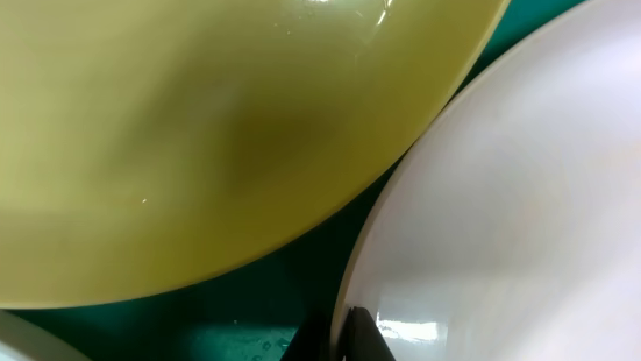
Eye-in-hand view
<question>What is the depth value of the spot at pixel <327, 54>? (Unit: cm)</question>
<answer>8.4 centimetres</answer>
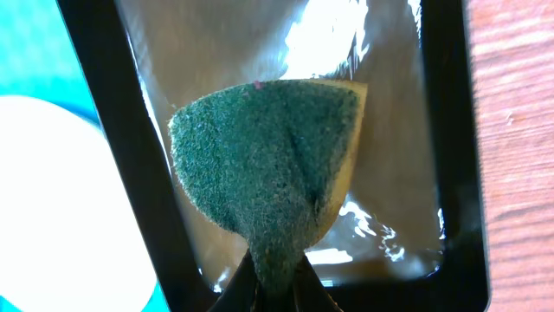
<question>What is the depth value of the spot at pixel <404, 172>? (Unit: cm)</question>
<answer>17.1 centimetres</answer>
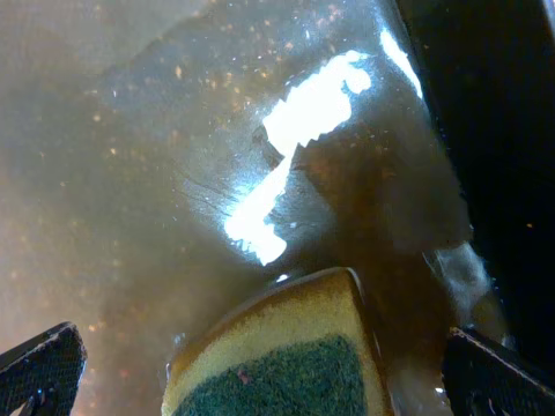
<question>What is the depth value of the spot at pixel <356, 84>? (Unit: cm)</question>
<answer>9.3 centimetres</answer>
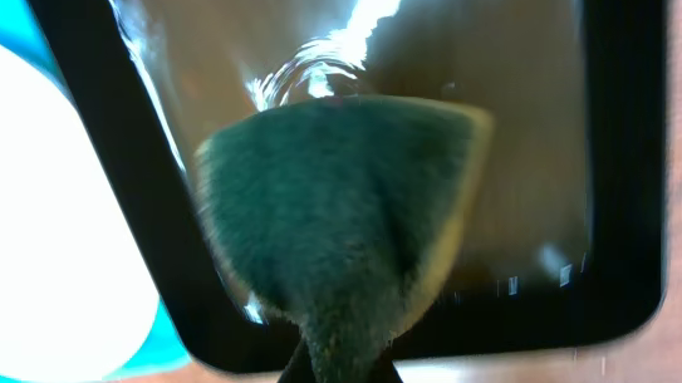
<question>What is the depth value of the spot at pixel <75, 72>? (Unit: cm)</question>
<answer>14.9 centimetres</answer>
